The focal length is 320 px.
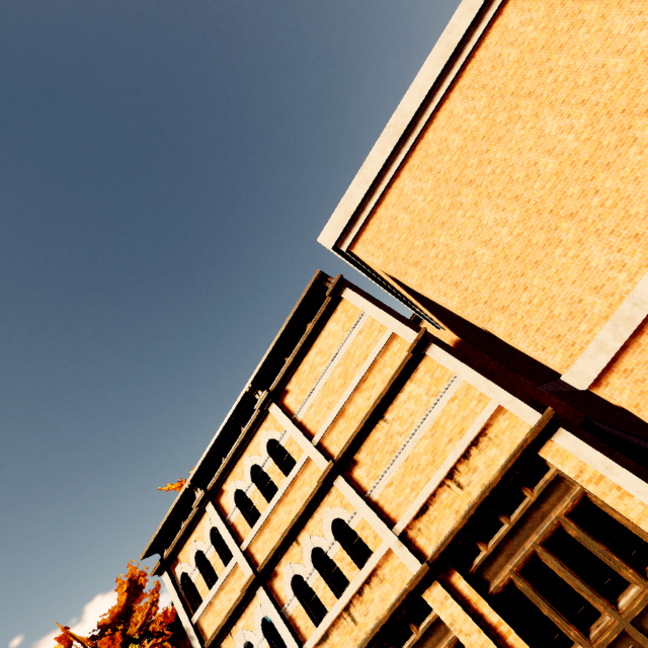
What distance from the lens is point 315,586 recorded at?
8.10 meters

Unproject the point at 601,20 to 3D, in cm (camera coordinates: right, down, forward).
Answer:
(609, -664, 710)

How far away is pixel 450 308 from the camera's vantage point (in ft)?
26.0

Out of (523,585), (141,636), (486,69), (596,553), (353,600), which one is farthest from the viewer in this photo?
(141,636)

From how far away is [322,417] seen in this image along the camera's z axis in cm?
884

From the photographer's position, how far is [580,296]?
21.1ft

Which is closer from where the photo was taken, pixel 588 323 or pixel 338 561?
pixel 588 323

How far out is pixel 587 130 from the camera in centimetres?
687

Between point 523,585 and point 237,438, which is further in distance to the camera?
point 237,438

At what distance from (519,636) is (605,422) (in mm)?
10453

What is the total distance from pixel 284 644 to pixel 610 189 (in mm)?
13089

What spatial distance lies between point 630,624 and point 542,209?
767cm

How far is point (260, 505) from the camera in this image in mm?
9359

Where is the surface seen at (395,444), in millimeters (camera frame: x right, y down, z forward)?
(1700, 2881, 7715)

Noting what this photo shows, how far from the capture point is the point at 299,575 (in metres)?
8.56

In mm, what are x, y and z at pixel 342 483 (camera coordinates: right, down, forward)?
(465, 3961, 8047)

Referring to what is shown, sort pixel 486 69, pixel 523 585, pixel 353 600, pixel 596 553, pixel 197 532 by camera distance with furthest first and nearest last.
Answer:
pixel 197 532
pixel 486 69
pixel 353 600
pixel 523 585
pixel 596 553

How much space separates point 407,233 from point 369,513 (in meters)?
7.01

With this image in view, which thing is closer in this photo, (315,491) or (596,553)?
(596,553)

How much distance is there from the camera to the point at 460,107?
332 inches

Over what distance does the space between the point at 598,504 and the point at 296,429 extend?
6.57 metres

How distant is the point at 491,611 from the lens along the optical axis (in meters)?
6.23

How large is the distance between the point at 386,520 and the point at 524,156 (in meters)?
8.98
